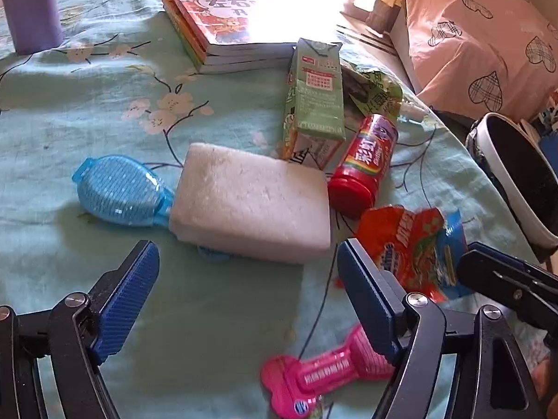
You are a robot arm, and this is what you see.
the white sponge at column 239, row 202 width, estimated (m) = 0.05
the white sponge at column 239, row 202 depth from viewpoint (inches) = 5
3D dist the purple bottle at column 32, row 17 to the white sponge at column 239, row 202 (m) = 0.29
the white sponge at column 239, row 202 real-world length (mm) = 79
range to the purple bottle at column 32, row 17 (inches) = 8
